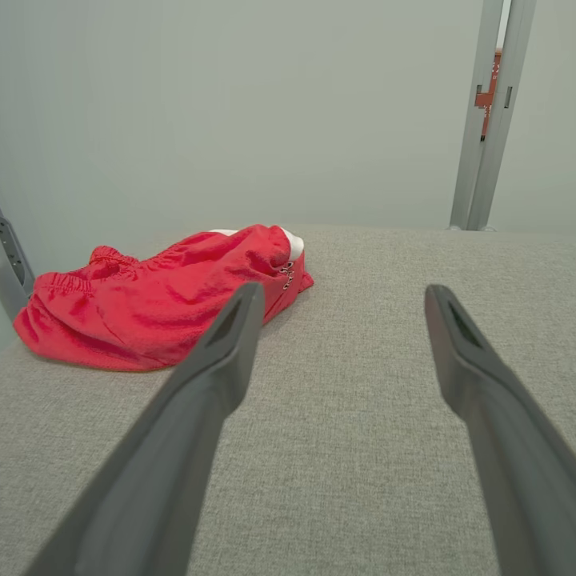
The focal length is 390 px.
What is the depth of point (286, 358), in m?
0.276
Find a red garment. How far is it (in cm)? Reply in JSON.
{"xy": [120, 314], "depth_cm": 27.5}
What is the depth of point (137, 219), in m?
0.840
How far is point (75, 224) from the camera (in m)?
0.857
